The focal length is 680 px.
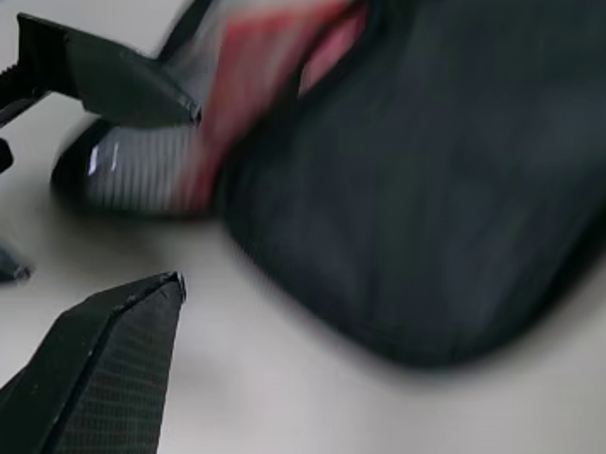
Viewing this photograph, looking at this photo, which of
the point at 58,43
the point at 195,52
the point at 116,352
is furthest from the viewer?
the point at 195,52

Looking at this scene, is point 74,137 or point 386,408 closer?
point 386,408

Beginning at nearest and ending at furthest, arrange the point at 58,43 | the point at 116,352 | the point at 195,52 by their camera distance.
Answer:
the point at 116,352 → the point at 58,43 → the point at 195,52

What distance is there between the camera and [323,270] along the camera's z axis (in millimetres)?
206

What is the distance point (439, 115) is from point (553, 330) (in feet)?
0.320

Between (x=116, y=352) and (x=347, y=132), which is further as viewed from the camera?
(x=347, y=132)

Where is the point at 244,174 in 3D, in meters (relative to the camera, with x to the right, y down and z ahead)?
(-0.021, -0.019, 0.248)

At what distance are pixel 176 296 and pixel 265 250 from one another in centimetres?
11.7

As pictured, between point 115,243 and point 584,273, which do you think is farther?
point 115,243

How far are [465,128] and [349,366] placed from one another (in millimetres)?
95

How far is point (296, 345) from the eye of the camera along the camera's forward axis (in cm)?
18.9

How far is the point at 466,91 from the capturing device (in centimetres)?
23.9

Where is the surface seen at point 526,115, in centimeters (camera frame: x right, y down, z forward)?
(7.4, -3.7, 22.0)

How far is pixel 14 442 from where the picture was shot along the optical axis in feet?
0.202

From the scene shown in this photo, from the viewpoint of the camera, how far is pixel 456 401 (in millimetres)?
160

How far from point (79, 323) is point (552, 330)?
0.404 feet

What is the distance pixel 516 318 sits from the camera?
0.170 meters

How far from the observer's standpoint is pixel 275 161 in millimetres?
248

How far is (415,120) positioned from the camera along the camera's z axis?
0.781 ft

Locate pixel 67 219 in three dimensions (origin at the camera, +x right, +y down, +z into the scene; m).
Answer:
(-0.091, -0.003, 0.265)

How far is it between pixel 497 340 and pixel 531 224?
0.038 m

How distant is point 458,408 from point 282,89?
15.6 centimetres

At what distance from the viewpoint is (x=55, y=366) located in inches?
2.80
